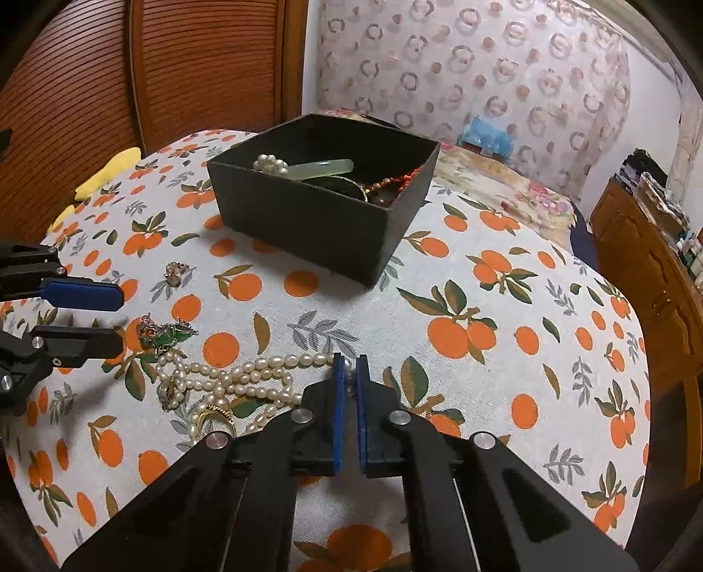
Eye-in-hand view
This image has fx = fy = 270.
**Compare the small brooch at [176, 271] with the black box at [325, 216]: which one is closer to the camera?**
black box

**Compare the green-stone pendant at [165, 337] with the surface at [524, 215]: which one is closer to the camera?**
green-stone pendant at [165, 337]

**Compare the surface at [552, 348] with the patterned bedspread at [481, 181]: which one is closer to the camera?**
surface at [552, 348]

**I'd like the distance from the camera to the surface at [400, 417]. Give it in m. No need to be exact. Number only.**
0.08

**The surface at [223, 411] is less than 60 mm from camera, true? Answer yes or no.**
no

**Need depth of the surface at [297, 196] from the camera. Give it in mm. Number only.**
135

